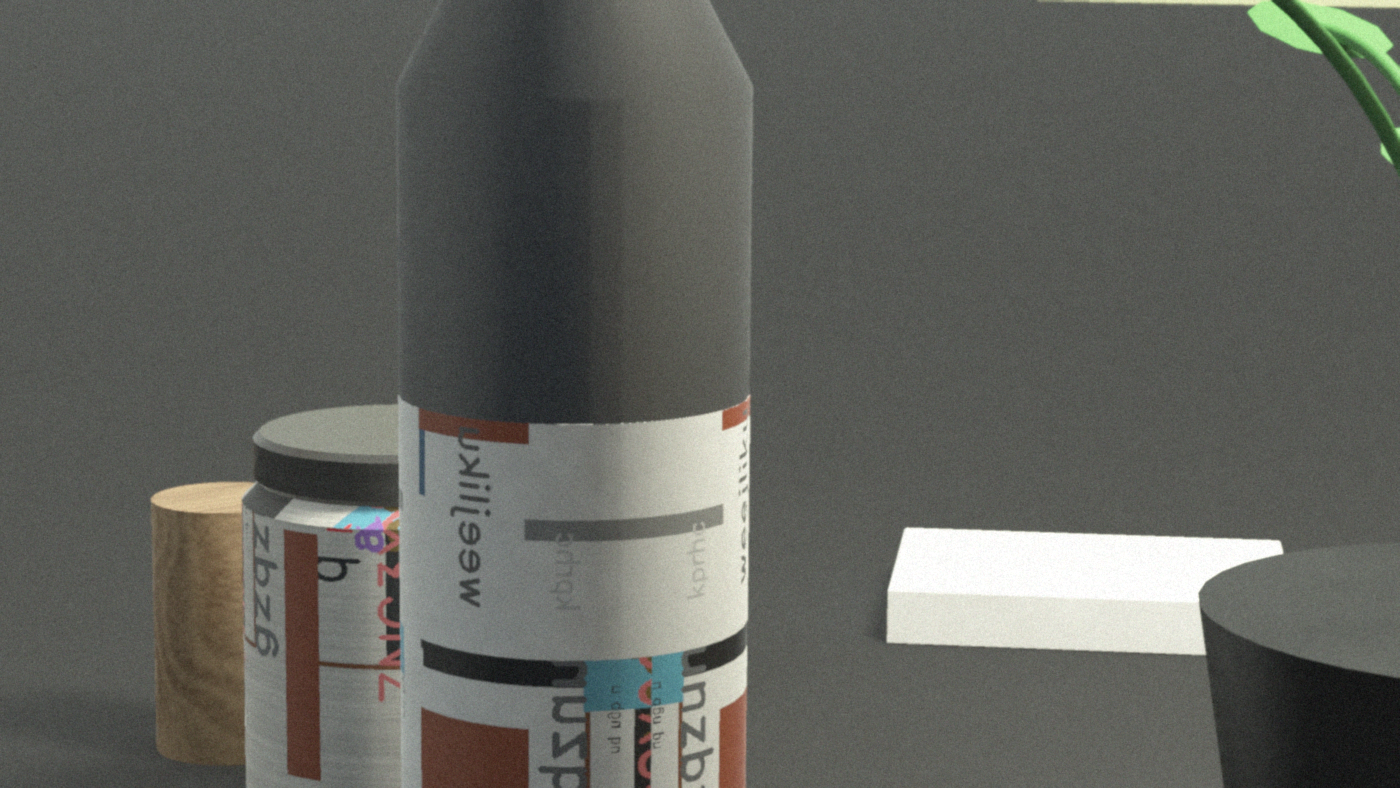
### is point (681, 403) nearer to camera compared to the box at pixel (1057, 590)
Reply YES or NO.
YES

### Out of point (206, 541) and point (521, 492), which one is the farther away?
point (206, 541)

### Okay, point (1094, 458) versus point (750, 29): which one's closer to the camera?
point (1094, 458)

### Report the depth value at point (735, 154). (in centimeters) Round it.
77 centimetres

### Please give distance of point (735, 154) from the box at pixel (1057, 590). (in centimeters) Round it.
43 centimetres

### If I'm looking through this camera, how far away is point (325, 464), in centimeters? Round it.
89 centimetres

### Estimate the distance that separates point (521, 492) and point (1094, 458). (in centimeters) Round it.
79 centimetres

